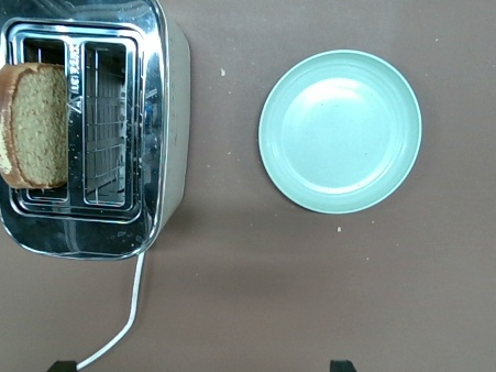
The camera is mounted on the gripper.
Does the mint-green plate located at x=339, y=130 fit in 9 cm of space side to side? No.
What depth does the camera see the toaster located at x=157, y=104 at? In centimeters, please. 36.3 cm.
